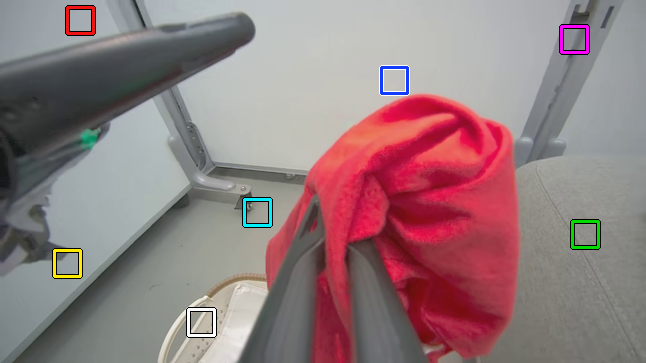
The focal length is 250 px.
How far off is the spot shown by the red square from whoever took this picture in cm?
47.6 cm
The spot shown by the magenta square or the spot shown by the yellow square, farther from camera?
the spot shown by the yellow square
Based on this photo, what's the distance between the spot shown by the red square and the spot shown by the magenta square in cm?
97.3 cm
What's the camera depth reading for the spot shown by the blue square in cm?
57.0 cm
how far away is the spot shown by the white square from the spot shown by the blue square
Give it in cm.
61.8 cm
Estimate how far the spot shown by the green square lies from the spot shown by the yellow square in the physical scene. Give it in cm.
86.9 cm
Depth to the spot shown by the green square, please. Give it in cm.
23.4 cm
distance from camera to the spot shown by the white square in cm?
40.8 cm
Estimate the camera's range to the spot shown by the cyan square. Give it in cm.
79.9 cm
